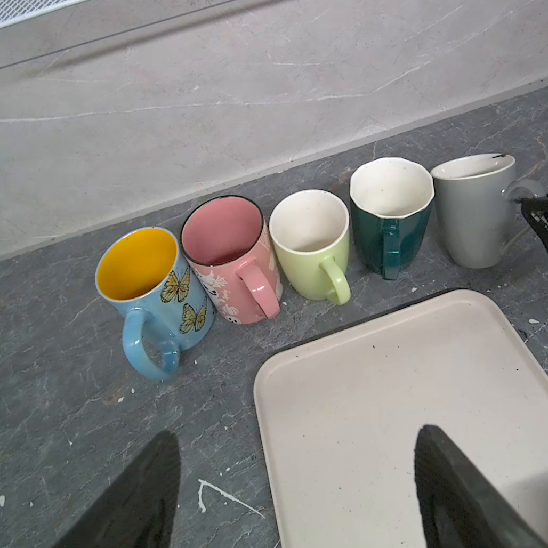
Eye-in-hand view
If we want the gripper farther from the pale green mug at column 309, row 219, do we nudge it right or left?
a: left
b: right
a

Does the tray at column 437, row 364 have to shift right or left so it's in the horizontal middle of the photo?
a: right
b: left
b

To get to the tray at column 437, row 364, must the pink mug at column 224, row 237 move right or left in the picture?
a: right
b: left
a

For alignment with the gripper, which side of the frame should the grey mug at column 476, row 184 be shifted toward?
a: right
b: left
b

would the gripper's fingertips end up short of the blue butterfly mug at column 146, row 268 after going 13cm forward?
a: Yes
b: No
a

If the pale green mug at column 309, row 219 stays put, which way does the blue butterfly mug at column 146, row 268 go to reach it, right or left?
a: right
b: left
a

